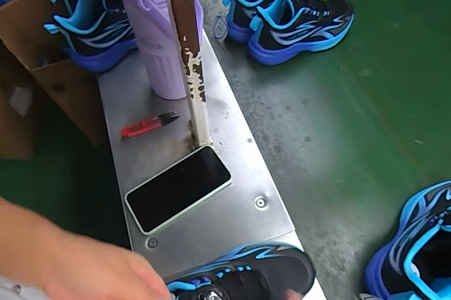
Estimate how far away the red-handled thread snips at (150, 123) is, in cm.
50.3
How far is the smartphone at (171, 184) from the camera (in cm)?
44.6
